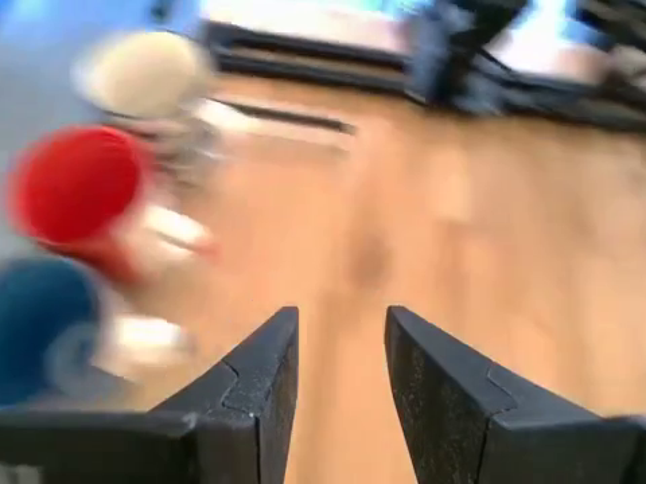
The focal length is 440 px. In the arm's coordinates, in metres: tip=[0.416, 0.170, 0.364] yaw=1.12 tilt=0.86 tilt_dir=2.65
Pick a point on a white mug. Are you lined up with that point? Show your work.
White mug: pixel (146, 74)
Going straight down, the gripper lands at: (296, 446)
Offset right in the image ≈ -0.111 m
Offset up in the image ≈ 0.209 m
Image right, in the arm's axes = (cos(yaw), sin(yaw)) = (cos(1.12), sin(1.12)) = (0.436, 0.900)
Image up, in the arm's axes = (-sin(yaw), cos(yaw)) = (-0.900, 0.436)
Move = offset right × image right + offset up × image up = -0.111 × (0.436, 0.900) + 0.209 × (-0.900, 0.436) = (-0.236, -0.009) m
Target = tip + move = (0.416, 0.170) + (-0.236, -0.009) = (0.180, 0.161) m
Distance to move = √((-0.236)² + (-0.009)²) = 0.236 m
Lined up (within 0.02 m)? 0.236 ≥ 0.02, so no
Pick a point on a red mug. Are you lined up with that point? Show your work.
Red mug: pixel (78, 182)
Going straight down, the gripper lands at: (296, 446)
Offset right in the image ≈ -0.153 m
Offset up in the image ≈ 0.142 m
Image right, in the arm's axes = (cos(yaw), sin(yaw)) = (cos(1.12), sin(1.12)) = (0.436, 0.900)
Image up, in the arm's axes = (-sin(yaw), cos(yaw)) = (-0.900, 0.436)
Move = offset right × image right + offset up × image up = -0.153 × (0.436, 0.900) + 0.142 × (-0.900, 0.436) = (-0.195, -0.076) m
Target = tip + move = (0.416, 0.170) + (-0.195, -0.076) = (0.221, 0.094) m
Distance to move = √((-0.195)² + (-0.076)²) = 0.209 m
Lined up (within 0.02 m)? 0.209 ≥ 0.02, so no
